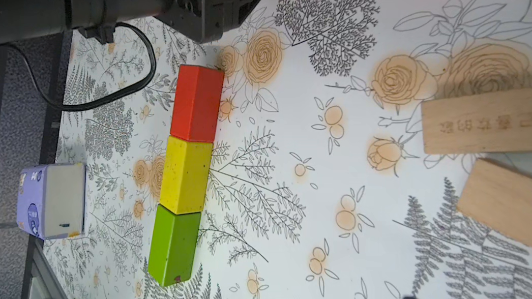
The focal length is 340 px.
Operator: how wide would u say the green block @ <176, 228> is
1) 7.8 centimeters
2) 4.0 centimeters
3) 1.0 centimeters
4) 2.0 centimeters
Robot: 2
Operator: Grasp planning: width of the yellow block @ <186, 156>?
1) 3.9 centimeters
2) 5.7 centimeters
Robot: 1
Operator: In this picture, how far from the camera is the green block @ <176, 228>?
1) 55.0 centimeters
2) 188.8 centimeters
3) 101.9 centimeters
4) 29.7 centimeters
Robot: 4
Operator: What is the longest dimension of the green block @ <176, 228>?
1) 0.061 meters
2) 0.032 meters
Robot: 1
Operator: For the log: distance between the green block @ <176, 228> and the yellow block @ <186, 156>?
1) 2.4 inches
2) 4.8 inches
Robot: 1
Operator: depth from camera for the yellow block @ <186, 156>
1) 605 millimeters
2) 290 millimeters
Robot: 2
